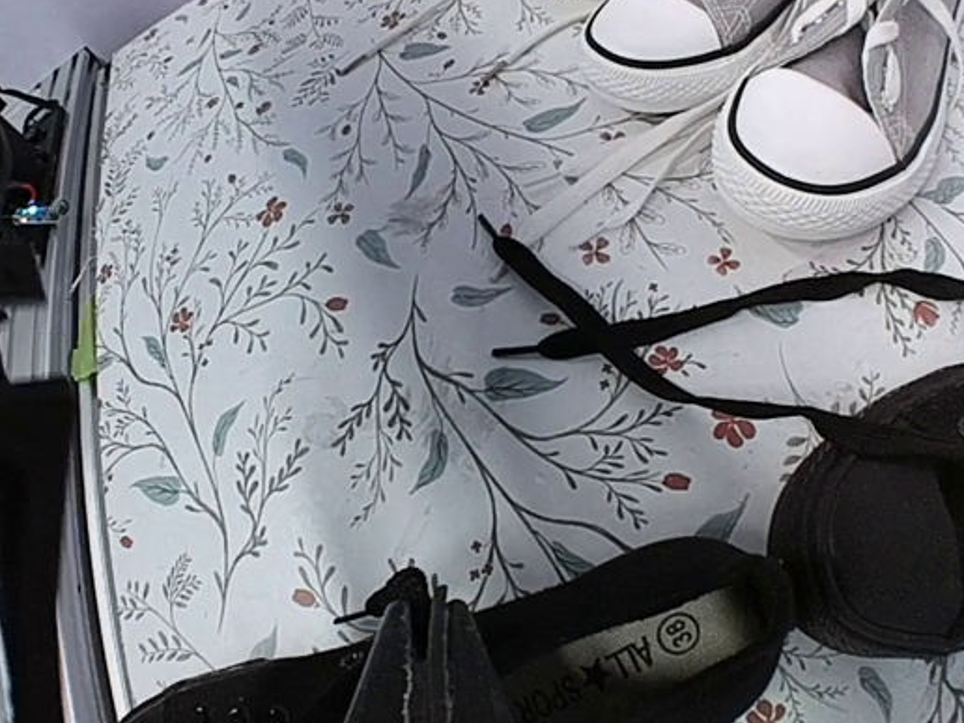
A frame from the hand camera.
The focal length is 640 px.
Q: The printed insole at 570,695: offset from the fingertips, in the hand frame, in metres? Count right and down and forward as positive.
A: [0.041, 0.077, 0.028]
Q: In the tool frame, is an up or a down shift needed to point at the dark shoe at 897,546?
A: down
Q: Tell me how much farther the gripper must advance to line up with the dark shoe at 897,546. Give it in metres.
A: 0.026
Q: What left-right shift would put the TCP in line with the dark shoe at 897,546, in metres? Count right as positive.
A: 0.127
